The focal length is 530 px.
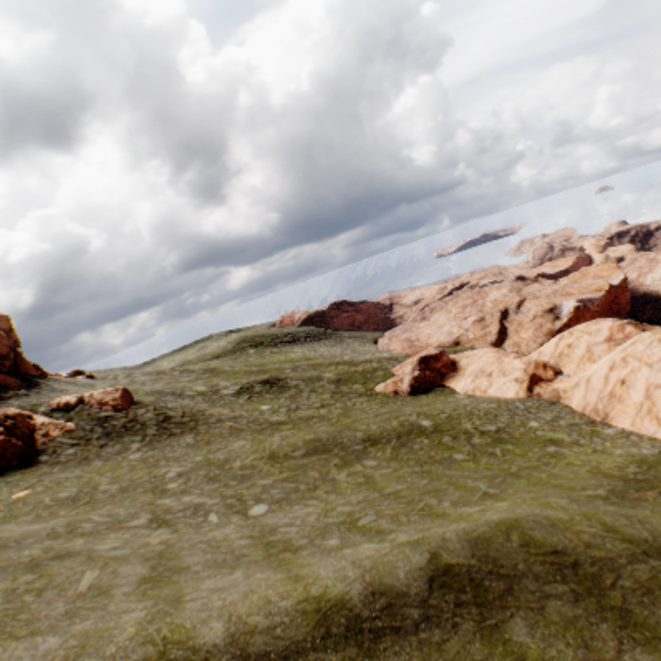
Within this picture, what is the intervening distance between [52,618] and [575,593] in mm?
12118

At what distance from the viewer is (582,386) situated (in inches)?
1532

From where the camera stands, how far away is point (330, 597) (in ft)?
42.7

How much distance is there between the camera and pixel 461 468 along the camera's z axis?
2872 centimetres

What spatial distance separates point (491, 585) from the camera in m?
13.6

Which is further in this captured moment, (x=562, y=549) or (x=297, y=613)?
(x=562, y=549)

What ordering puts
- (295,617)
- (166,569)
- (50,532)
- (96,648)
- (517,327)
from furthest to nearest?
(517,327), (50,532), (166,569), (295,617), (96,648)

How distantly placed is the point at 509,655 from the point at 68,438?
105 feet

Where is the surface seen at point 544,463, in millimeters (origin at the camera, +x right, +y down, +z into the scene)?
(11348, 6882, 27949)

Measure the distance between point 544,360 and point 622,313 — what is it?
3659 cm

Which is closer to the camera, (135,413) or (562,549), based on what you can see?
(562,549)

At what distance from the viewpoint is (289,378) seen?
182ft

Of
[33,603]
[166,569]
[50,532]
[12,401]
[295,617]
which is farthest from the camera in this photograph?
[12,401]

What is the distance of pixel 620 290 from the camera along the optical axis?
2807 inches

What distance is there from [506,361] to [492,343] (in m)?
19.8

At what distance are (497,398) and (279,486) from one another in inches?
887

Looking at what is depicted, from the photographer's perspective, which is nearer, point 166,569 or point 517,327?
point 166,569

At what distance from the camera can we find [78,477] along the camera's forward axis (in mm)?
32066

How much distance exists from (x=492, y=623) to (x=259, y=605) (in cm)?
522

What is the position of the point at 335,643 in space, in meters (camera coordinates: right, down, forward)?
(0.19, 6.25, 11.63)

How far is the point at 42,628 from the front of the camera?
12.6 meters

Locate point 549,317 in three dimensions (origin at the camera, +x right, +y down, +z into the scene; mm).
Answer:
(27913, -1712, 65108)

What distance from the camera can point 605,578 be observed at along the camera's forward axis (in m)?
14.0
